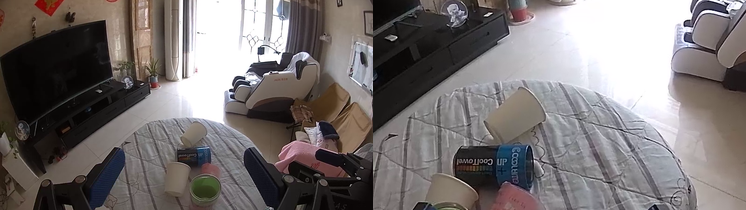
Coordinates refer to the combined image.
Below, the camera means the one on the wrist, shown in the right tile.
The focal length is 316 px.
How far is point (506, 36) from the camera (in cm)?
230.6
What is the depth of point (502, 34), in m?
2.276
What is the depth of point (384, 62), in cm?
177.3
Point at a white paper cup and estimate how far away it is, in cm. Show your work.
Location: (515, 113)
Edges: (491, 134), (538, 99)
Span in pixels = sqrt((538 - 491)^2 + (134 - 99)^2) = 59 px
Real span ≈ 9.5 cm
Distance from the camera = focal length * real span / span in pixels = 316 * 9.5 / 59 = 50.9 cm
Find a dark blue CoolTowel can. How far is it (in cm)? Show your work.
Location: (495, 164)
Edges: (493, 145), (493, 188)
Span in pixels = 188 - 145 = 43 px
Real span ≈ 6.1 cm
Distance from the camera = focal length * real span / span in pixels = 316 * 6.1 / 43 = 44.8 cm
